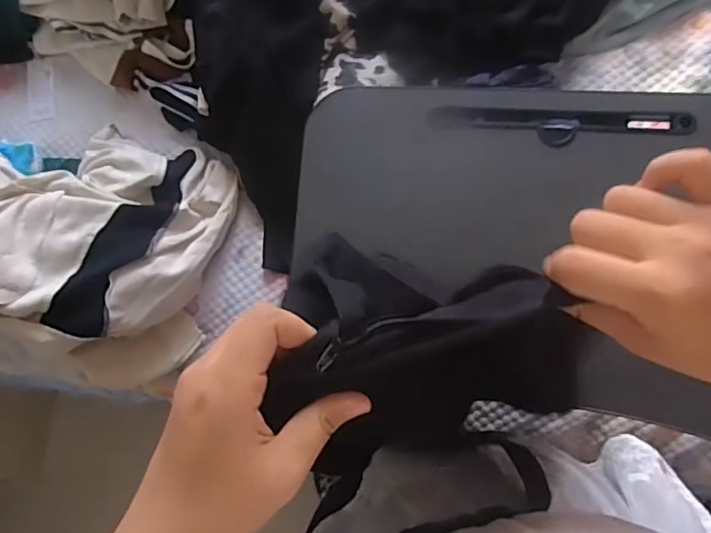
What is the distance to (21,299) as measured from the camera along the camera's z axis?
0.81 m

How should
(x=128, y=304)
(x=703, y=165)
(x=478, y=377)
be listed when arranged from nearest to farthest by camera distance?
(x=703, y=165), (x=478, y=377), (x=128, y=304)

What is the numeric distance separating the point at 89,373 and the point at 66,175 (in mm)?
330

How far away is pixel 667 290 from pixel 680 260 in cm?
1.5

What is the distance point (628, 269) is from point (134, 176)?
79.7 cm

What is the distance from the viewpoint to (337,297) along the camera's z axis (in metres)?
0.29

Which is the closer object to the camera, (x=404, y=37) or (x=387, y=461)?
(x=387, y=461)

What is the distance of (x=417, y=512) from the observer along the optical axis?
407 millimetres

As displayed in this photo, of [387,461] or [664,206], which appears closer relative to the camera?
[664,206]

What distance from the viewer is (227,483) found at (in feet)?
0.83

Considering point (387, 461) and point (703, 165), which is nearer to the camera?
point (703, 165)

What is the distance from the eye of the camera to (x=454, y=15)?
31.99 inches

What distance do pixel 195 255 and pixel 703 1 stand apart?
0.92 m

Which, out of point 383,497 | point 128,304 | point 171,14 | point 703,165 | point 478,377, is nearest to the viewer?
point 703,165

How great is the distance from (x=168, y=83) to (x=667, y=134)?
2.540 feet

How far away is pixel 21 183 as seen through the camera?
852mm

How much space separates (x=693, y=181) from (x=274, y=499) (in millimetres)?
245

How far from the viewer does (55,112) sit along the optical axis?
1.02 metres

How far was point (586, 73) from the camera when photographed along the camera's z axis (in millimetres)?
930

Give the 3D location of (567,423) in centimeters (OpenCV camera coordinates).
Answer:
(31.9, 23.7, 85.5)

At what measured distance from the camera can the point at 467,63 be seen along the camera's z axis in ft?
2.76

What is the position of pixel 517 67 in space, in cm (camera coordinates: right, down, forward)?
(25.3, -31.3, 86.9)

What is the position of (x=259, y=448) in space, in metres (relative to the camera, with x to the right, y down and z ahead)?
(-0.045, 0.084, 0.259)
